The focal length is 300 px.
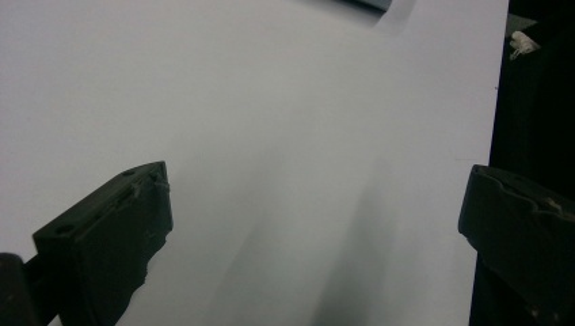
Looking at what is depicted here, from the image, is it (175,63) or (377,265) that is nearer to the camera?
(377,265)

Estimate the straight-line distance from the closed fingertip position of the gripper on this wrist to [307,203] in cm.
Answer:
3.7

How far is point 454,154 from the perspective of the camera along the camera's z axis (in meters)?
0.171

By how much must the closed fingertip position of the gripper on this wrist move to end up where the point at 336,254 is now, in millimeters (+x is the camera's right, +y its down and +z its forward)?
(13, 35, 23)

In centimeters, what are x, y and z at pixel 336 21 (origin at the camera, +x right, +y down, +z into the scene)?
(3.8, -10.9, 22.5)

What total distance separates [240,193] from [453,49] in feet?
0.630

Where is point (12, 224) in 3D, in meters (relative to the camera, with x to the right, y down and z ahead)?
(-0.124, 0.028, 0.132)

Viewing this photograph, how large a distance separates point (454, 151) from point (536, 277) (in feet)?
0.397

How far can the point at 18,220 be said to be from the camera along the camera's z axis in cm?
13.3

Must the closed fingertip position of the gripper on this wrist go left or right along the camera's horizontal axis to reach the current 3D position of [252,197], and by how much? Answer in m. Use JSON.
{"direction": "left", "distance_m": 0.027}

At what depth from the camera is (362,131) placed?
0.174 metres

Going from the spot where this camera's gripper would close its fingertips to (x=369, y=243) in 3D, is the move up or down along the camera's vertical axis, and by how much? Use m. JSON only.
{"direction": "down", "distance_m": 0.031}

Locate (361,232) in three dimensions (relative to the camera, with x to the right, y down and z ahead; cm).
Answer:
(3.6, 3.4, 14.3)

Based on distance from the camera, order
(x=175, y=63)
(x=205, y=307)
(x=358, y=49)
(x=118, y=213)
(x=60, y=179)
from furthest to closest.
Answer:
(x=358, y=49)
(x=175, y=63)
(x=60, y=179)
(x=205, y=307)
(x=118, y=213)

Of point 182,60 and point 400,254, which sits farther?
point 182,60

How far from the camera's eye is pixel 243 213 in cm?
14.3

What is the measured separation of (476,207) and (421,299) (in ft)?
0.226

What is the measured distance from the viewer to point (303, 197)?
0.149 m

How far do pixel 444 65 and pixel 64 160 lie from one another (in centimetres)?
24.3

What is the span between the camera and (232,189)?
149 millimetres

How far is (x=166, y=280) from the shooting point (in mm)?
125

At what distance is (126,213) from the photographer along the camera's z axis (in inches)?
2.88

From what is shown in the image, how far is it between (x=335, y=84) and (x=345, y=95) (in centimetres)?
1.0

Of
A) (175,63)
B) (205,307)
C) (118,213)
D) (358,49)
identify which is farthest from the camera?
(358,49)

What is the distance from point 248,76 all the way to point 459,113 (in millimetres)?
136

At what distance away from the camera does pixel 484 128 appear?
0.599 feet
